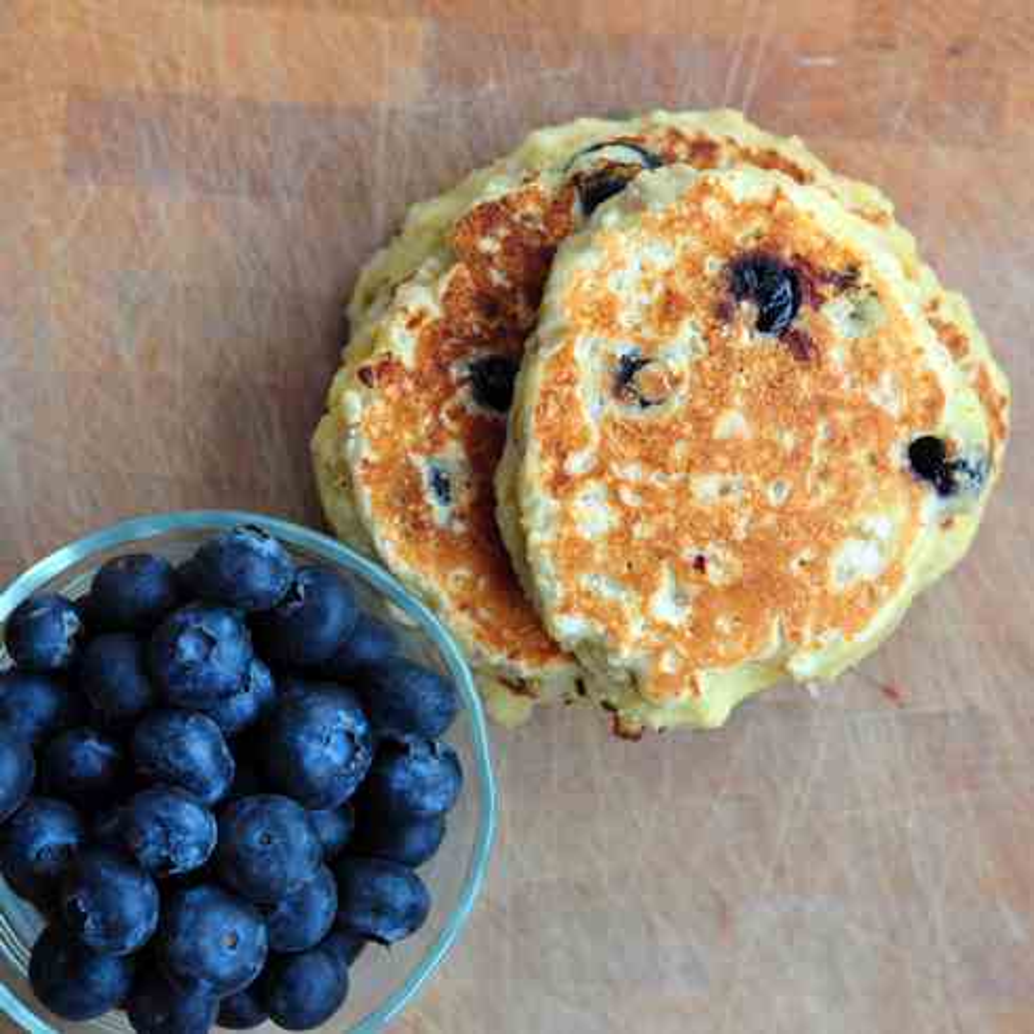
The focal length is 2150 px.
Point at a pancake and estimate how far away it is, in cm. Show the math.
Location: (739, 442)
Edge pixels: (634, 733), (819, 188)
Size in pixels = √((819 − 634)² + (733 − 188)²) = 576 px
Physical size ≈ 8.2 cm
Depth = focal length × physical size / size in pixels = 2150 × 8.2 / 576 = 30.6 cm
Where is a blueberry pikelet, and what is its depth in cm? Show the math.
Location: (471, 359)
Edge pixels: (389, 562), (661, 112)
Size in pixels = √((661 − 389)² + (562 − 112)²) = 526 px
Physical size ≈ 7.6 cm
Depth = focal length × physical size / size in pixels = 2150 × 7.6 / 526 = 31.1 cm
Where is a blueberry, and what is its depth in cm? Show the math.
Location: (317, 748)
Edge pixels: (309, 807), (328, 686)
Size in pixels = √((328 − 309)² + (807 − 686)²) = 122 px
Physical size ≈ 1.6 cm
Depth = focal length × physical size / size in pixels = 2150 × 1.6 / 122 = 28.2 cm
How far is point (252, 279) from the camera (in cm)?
33.5
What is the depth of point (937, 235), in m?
0.345
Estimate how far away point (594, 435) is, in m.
0.303
